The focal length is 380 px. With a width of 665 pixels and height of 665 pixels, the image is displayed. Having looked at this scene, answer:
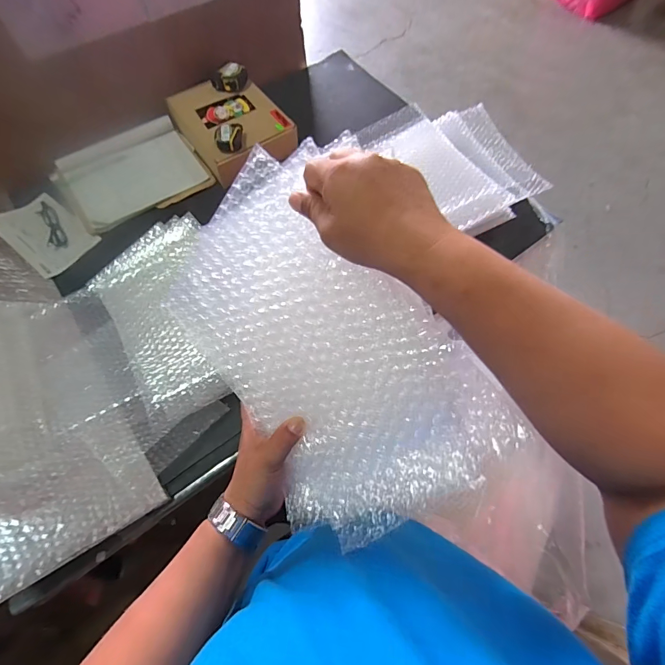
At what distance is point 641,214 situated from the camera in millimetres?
1660

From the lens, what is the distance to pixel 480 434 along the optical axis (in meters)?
0.28

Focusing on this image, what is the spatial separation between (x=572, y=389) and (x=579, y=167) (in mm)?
1994

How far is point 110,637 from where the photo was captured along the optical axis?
0.995 ft

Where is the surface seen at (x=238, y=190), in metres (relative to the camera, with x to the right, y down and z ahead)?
(-0.078, -0.118, 0.317)

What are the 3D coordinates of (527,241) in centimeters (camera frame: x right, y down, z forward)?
(41.6, -19.4, 81.3)

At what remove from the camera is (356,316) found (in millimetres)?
317

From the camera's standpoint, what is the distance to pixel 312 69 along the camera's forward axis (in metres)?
1.06

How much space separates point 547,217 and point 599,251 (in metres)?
0.94

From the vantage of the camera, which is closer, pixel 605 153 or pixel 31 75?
pixel 31 75

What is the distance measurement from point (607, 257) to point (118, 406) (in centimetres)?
172.9

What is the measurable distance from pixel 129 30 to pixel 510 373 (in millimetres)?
1001

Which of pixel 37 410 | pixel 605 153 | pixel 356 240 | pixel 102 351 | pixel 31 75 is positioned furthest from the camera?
pixel 605 153

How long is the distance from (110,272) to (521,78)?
98.01 inches

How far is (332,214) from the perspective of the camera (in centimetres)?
25.7

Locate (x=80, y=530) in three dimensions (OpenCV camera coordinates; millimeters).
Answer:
(-364, 285, 550)

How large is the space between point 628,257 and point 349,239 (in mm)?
1673

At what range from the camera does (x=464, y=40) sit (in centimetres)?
225.3

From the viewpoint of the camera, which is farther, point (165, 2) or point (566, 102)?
point (566, 102)

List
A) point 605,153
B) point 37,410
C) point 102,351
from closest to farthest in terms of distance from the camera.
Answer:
point 37,410, point 102,351, point 605,153

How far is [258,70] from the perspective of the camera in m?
0.97

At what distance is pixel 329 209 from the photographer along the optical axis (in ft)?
0.85

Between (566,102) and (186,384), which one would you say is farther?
(566,102)
